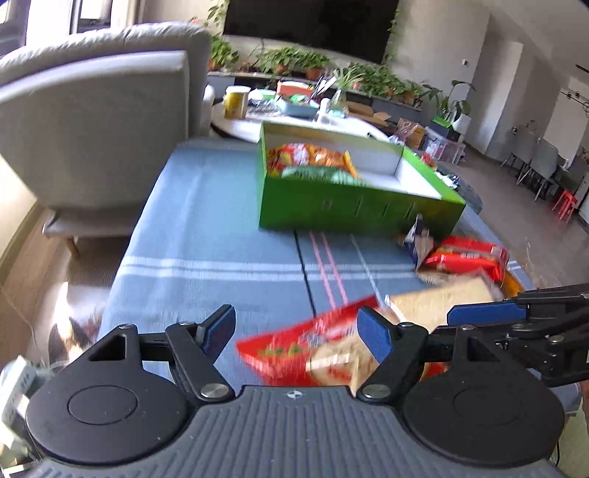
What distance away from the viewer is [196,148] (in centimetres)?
43.5

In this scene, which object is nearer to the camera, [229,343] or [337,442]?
[337,442]

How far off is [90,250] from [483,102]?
4668 mm

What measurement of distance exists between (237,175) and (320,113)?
95.1cm

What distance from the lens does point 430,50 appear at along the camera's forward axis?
7.056ft

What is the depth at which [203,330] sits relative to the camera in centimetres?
10.7

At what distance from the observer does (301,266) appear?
0.27m

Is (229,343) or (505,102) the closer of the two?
(229,343)

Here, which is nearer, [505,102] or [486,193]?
[486,193]

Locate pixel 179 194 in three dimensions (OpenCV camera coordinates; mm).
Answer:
(-144, -67, 322)

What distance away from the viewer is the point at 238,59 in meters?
1.91

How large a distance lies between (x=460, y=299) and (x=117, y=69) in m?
0.58

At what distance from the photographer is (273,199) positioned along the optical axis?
27.7 cm

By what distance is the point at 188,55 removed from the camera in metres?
0.43

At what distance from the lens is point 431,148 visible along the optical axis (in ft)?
7.97

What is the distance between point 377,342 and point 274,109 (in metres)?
1.09

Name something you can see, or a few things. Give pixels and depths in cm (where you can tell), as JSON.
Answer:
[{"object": "grey sofa", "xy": [103, 121], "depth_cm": 40.1}, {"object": "green box", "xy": [353, 215], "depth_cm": 30.4}, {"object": "silvery-tan packet", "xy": [442, 298], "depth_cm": 21.4}, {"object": "small crumpled bag", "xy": [416, 243], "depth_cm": 28.7}, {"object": "orange-red packet", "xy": [313, 156], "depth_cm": 39.1}, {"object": "red cracker packet", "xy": [291, 349]}]

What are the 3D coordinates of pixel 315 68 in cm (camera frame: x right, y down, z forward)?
(19.6, -157.6, 206.1)
